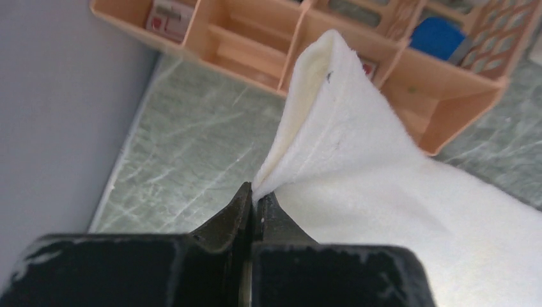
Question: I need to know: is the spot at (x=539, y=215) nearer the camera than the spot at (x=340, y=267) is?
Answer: no

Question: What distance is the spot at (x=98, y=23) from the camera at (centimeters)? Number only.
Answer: 24.6

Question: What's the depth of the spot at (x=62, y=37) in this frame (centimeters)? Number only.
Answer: 22.0

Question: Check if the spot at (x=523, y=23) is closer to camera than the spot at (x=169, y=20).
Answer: yes

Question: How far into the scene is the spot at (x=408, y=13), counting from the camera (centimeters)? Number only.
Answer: 22.7

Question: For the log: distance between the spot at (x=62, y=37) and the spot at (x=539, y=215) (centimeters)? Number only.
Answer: 48.9

